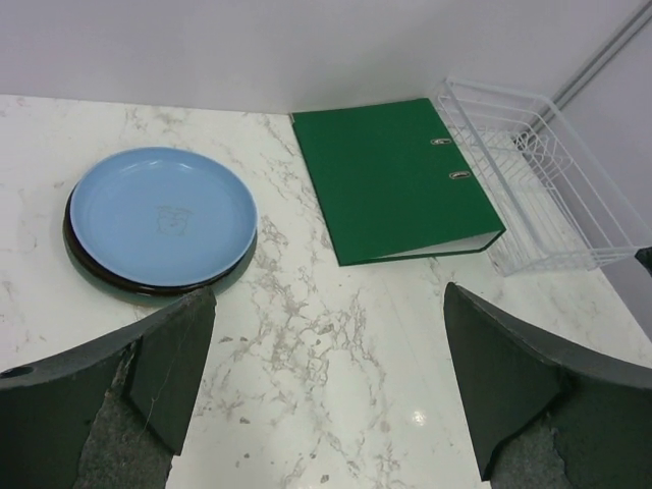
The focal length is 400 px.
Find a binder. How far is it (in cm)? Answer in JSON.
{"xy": [401, 196], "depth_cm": 64.9}
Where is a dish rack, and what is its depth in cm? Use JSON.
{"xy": [568, 219], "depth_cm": 86.5}
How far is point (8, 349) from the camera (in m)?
0.381
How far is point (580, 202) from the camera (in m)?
0.887
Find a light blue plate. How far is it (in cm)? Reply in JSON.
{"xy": [166, 218], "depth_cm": 47.2}
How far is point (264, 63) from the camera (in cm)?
61.8
